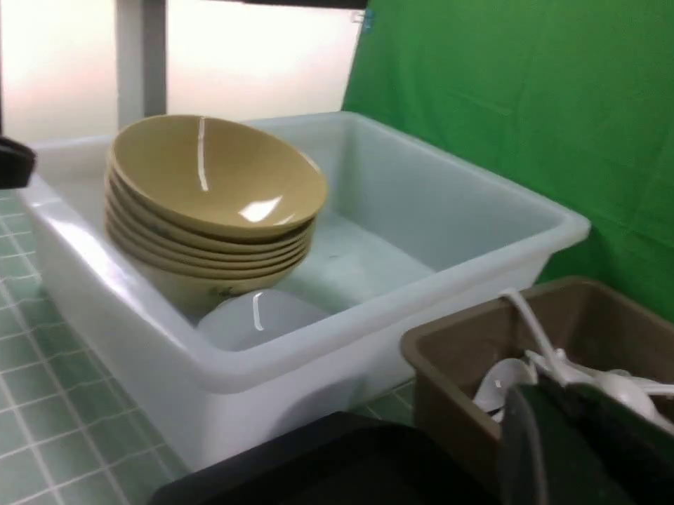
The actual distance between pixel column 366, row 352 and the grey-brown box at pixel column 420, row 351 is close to 5.8 centimetres.
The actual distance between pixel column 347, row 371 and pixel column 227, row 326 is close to 12.7 centimetres.
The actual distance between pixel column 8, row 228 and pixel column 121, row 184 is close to 28.1 centimetres.
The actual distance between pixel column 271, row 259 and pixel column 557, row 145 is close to 36.8 centimetres.
